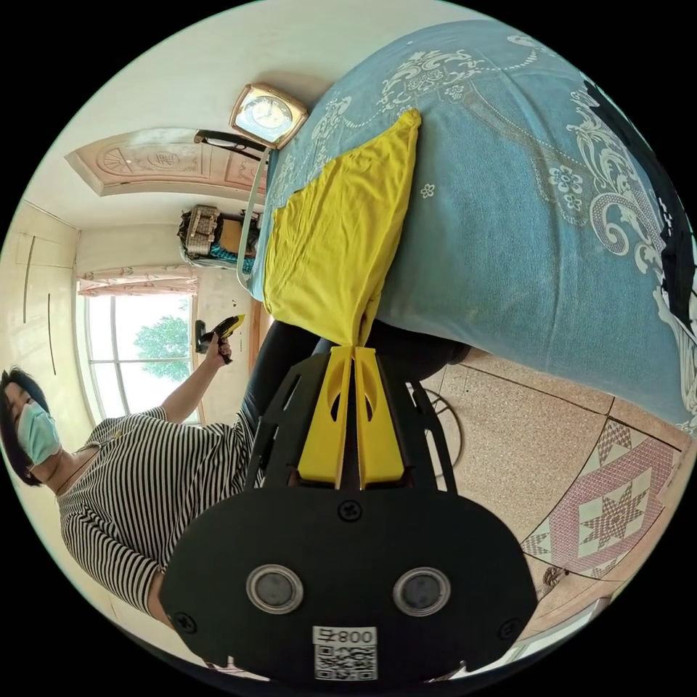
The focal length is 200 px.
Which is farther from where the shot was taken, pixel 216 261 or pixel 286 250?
pixel 216 261

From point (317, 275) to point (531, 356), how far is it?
36.9cm

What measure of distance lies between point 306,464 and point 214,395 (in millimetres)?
3515

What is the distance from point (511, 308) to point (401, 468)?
0.541 ft

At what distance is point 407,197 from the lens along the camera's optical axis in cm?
21.1

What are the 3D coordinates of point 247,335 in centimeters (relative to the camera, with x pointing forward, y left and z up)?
(288.3, 158.3, 27.6)

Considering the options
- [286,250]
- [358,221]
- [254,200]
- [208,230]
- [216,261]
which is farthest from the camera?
[216,261]

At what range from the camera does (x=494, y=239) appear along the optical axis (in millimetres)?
144

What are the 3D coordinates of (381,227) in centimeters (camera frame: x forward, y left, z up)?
(24.8, -4.2, 17.4)

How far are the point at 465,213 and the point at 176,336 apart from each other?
3486 mm

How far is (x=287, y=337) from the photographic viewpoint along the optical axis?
530mm

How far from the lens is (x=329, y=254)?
359 millimetres

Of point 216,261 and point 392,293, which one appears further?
point 216,261

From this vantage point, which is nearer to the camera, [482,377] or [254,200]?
[482,377]

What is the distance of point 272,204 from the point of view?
0.737 metres

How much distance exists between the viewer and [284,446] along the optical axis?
6.5 centimetres

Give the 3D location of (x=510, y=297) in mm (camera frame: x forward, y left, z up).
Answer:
(140, -137, 49)

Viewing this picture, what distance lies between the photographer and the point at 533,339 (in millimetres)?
134

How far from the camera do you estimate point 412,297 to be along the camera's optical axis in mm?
233

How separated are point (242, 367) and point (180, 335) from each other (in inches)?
43.14

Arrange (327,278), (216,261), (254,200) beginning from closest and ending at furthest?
(327,278) < (254,200) < (216,261)

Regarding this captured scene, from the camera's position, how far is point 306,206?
459mm

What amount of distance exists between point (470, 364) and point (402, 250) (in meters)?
0.559
